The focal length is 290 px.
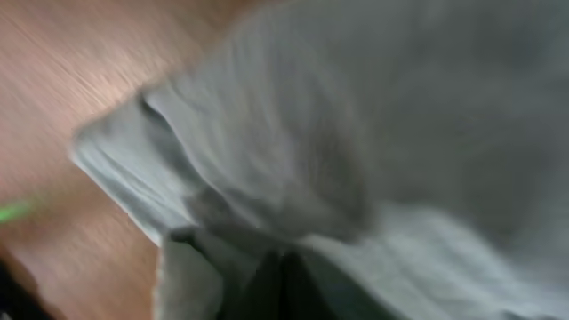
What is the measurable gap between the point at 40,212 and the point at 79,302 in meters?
0.084

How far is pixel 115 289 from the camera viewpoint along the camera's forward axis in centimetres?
21.7

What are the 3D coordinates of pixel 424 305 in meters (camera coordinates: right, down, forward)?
(0.049, 0.050, 0.098)

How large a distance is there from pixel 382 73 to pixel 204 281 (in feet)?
0.277

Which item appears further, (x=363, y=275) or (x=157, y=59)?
(x=157, y=59)

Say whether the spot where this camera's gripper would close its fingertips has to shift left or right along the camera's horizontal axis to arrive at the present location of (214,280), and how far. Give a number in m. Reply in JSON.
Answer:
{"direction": "left", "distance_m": 0.023}

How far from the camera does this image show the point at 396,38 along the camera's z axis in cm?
6.3

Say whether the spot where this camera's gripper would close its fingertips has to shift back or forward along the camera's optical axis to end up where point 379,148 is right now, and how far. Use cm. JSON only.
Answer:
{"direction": "back", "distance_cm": 1.9}

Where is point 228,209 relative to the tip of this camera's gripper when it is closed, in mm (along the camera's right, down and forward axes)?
(-19, -17, 9)

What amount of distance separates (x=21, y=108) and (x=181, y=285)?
7.64 inches

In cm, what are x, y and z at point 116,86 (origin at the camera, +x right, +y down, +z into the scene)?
(-9.1, -4.0, 15.7)

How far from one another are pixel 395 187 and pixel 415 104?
0.079 ft

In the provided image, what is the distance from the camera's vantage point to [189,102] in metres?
0.086

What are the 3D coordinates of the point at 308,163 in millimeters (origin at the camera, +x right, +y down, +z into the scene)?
(8, 1, 82)

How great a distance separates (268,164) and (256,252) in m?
0.040

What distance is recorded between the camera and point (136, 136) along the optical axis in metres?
0.100

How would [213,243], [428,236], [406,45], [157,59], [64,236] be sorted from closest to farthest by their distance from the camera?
[406,45] < [428,236] < [213,243] < [157,59] < [64,236]

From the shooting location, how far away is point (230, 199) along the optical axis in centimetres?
10.1

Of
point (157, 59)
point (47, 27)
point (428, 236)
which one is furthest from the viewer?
point (47, 27)

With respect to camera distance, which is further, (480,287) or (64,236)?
(64,236)

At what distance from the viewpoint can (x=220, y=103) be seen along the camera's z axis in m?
0.082

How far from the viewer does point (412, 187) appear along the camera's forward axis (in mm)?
79

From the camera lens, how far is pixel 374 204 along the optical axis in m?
0.085

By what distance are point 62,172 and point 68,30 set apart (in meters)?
0.097

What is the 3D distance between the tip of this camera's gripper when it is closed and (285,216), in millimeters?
16

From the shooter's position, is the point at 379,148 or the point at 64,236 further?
the point at 64,236

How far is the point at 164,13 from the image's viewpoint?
5.24 inches
